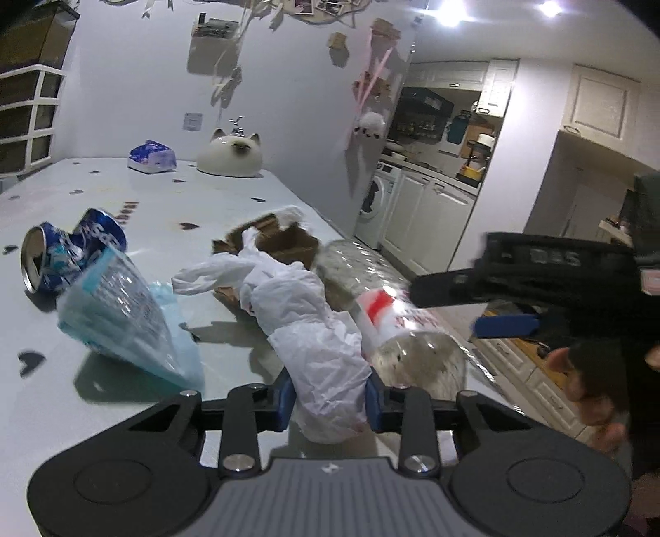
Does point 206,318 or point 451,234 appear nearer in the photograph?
point 206,318

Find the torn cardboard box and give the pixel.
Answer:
(285,244)

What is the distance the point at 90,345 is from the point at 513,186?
205.5cm

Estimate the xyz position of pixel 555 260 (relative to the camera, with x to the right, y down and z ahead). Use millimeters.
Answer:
(96, -18, 105)

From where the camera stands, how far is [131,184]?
0.495 m

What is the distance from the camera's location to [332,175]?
3.396ft

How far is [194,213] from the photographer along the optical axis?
42.9 cm

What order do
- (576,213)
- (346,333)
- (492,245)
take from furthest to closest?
(576,213) > (346,333) > (492,245)

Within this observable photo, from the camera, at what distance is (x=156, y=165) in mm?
591

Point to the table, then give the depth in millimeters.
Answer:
(136, 198), 431 millimeters

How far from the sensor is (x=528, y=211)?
4.887 ft

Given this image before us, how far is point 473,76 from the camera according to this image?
5.750 feet

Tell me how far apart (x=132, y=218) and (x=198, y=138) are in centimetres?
59.3

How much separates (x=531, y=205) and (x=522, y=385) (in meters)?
1.062

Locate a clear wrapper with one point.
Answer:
(120,318)

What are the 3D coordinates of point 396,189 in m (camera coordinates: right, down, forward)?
(0.596, -1.013, 2.603)

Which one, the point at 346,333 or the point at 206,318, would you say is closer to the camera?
the point at 346,333

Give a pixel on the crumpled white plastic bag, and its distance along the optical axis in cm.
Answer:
[314, 331], 14.0 cm

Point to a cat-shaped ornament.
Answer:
(231, 157)

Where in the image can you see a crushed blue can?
(62, 256)

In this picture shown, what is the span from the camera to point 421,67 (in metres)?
2.238

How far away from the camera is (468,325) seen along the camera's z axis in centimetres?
191.4
